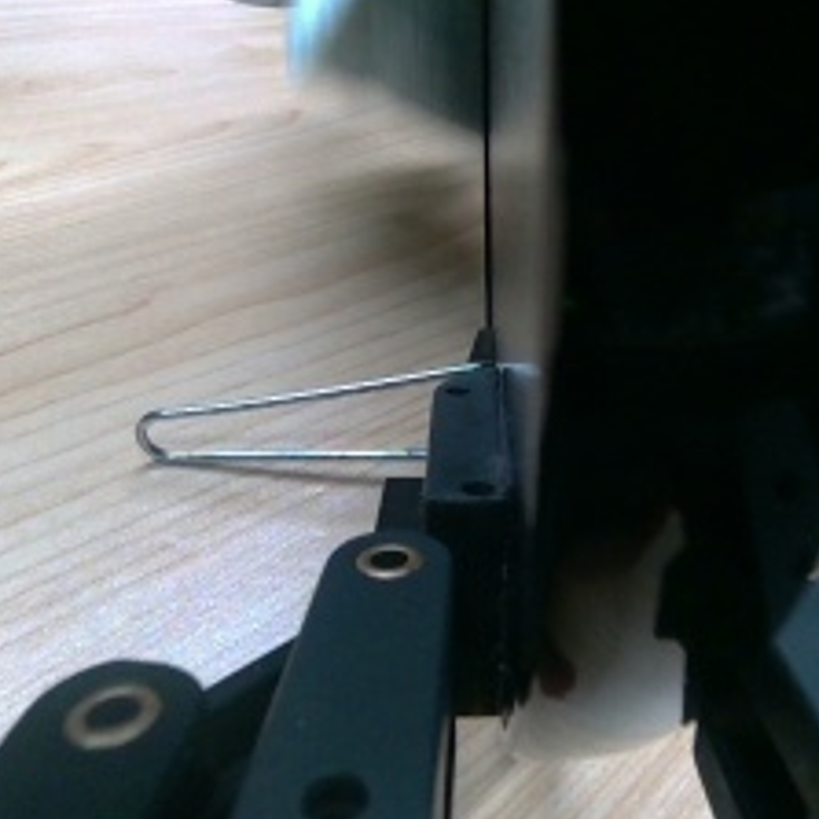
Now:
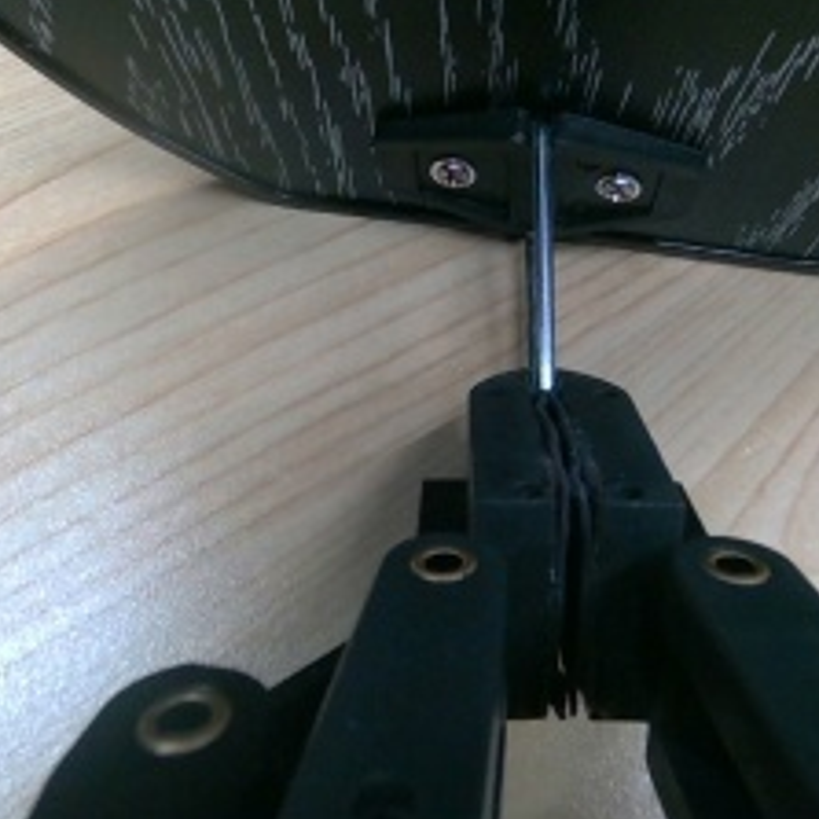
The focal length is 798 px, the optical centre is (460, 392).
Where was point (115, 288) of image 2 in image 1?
[53, 423]
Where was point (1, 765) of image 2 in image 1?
out of view
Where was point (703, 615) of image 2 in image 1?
on the gripper
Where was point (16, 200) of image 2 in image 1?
out of view
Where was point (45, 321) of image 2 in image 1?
out of view
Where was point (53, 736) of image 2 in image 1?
out of view
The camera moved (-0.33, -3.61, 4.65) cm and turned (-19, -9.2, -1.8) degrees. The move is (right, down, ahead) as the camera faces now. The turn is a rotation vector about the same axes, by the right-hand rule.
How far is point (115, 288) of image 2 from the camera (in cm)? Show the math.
Match in image 1: (53, 423)
Lens distortion: small
Without the rotation = (53, 423) rotated by (19, 9.2, 1.8) degrees = (194, 147)
Disparity in y = 147 - 288 = -141 px
Pixels from centre = 147 - 392 = -245 px
Depth = (focal length × move down - pixels from centre × move ahead) / disparity = (798 × (-3.61) - (-245) × 4.65) / (-141) = (-2880.78 - (-1139.25)) / (-141) = -1741.53 / (-141) = 12.4 cm
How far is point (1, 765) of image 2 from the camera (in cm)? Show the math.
Match in image 1: out of view, so can't triangulate
Depth ≈ 9.0 cm
